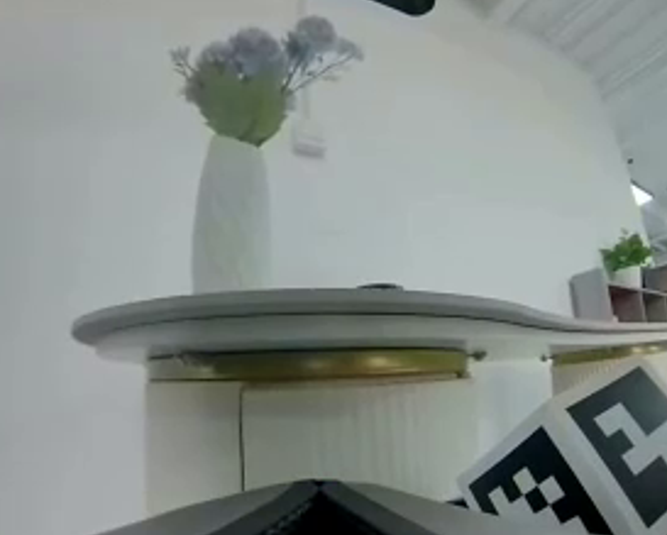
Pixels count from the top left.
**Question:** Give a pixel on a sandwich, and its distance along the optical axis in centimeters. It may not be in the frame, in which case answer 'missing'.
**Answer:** missing

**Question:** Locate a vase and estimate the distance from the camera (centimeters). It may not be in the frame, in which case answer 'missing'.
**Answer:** column 230, row 208, 32.6 centimetres

